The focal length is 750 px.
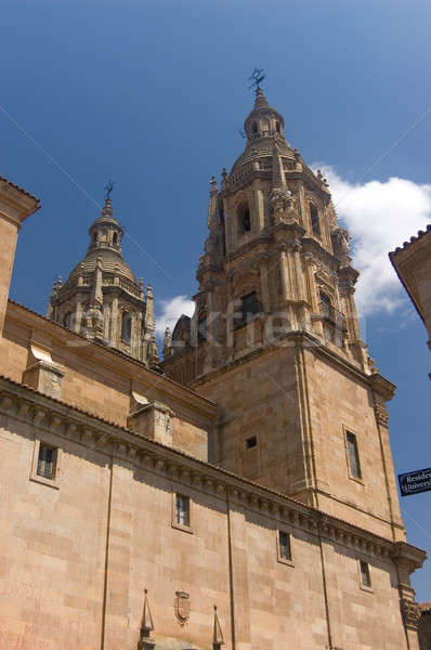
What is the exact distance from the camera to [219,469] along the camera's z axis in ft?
66.3

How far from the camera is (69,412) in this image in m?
17.0

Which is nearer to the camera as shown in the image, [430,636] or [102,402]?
[102,402]

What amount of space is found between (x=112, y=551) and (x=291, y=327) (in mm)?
14166

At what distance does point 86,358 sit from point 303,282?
34.8 feet

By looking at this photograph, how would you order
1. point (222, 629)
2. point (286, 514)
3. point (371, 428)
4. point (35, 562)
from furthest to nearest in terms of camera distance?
point (371, 428) > point (286, 514) > point (222, 629) > point (35, 562)

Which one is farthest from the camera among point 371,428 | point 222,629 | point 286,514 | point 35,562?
point 371,428

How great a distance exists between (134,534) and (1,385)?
187 inches

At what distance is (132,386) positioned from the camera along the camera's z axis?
84.5 feet

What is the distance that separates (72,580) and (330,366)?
630 inches

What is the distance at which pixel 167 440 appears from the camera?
23562 millimetres

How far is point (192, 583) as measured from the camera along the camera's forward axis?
18.2 metres

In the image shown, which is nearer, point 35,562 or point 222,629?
point 35,562

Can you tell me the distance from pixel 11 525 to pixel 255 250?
20293 millimetres

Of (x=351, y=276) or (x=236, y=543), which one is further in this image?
(x=351, y=276)

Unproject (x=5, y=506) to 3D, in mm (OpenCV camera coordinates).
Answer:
(-4225, 3658, 15109)

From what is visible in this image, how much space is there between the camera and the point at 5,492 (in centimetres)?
1523

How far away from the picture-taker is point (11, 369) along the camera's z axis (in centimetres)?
2178

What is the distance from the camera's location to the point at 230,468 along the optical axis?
1099 inches

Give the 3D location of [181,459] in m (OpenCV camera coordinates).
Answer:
(-0.88, 3.47, 19.28)

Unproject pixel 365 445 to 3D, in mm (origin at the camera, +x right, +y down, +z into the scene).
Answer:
(5867, 4723, 29312)

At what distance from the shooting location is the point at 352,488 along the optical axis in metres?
27.4

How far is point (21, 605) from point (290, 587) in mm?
9048
